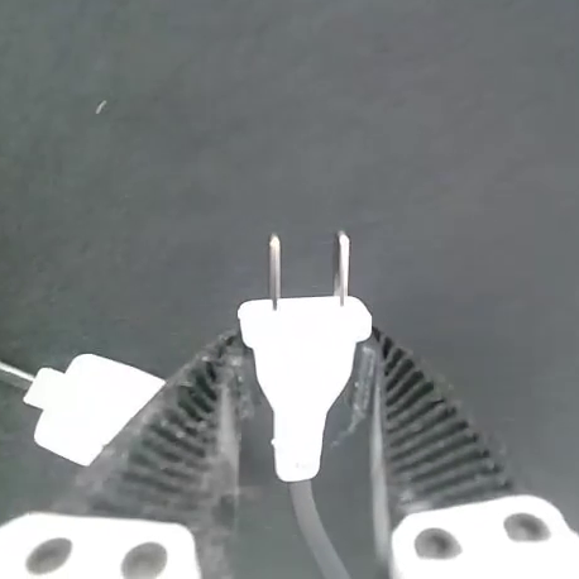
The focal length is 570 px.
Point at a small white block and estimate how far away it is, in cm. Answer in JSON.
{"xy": [80, 407], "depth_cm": 19.7}
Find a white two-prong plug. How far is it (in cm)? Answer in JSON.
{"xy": [305, 339], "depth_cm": 11.9}
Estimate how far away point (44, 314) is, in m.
0.192
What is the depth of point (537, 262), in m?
0.254
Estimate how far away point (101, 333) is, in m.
0.199
